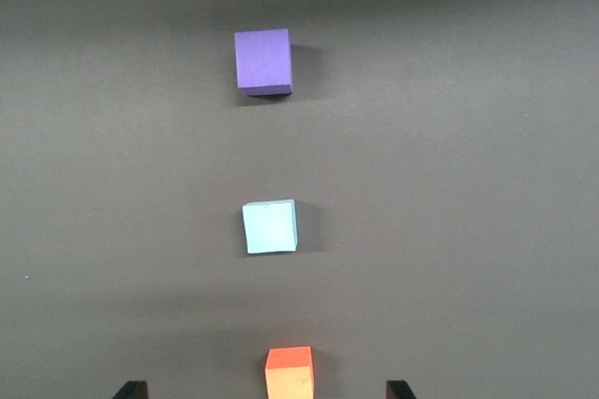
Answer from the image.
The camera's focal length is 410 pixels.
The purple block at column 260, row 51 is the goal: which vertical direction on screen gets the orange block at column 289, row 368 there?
Up.

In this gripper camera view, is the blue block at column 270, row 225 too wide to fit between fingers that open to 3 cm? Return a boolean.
True

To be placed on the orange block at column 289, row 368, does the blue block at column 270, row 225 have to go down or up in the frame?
Down.

